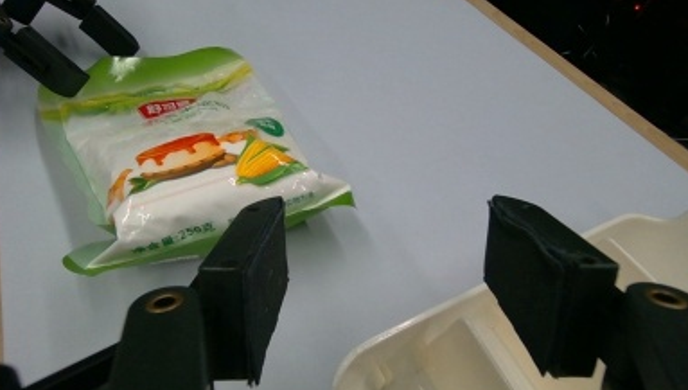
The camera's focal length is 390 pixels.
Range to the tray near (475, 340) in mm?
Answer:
About 150 mm.
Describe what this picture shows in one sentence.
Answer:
A black two-fingered gripper is held over a pale table with a green and white food package on the left and a cream-colored tray at the lower right, while part of another black gripper-like device shows in the top left corner.
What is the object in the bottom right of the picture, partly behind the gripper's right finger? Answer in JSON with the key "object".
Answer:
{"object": "cream-colored plastic tray"}
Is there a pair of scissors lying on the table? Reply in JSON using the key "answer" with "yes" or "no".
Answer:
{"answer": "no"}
